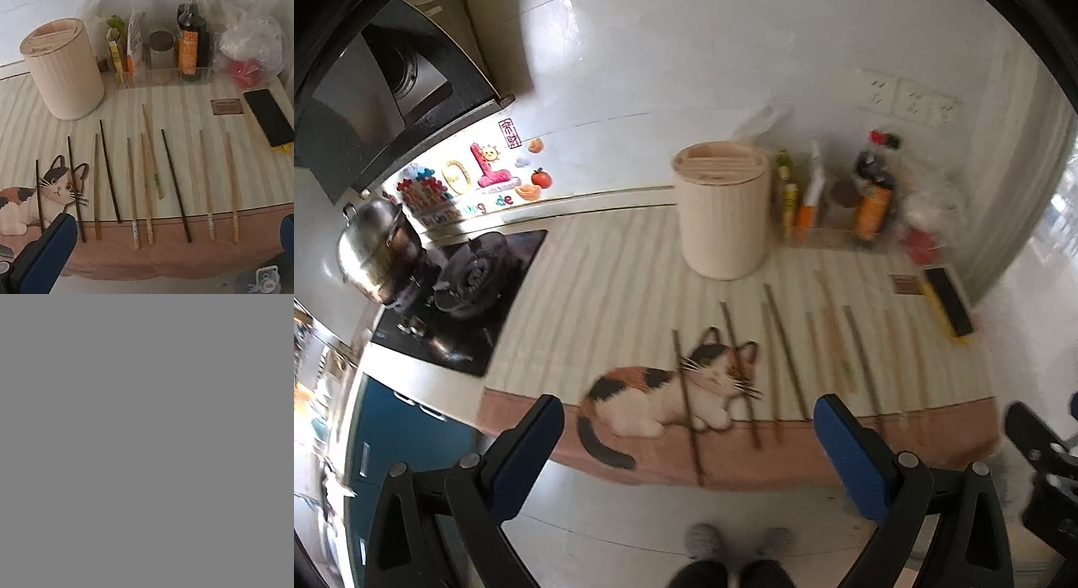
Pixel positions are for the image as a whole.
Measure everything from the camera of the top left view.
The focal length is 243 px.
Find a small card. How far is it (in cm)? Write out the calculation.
Location: (227, 106)
Edge pixels: (211, 107), (242, 105)
Size in the image = √((242 − 211)² + (107 − 105)²) = 31 px
True size ≈ 8.9 cm
Depth = focal length × true size / size in the image = 243 × 8.9 / 31 = 69.8 cm
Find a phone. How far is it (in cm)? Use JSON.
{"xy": [269, 117], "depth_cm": 61.1}
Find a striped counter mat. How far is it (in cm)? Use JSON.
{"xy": [16, 123], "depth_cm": 63.9}
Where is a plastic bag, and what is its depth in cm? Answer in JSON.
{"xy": [251, 45], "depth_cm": 55.6}
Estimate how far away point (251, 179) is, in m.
0.544
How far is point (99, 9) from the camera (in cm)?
62.6
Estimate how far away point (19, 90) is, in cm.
72.0
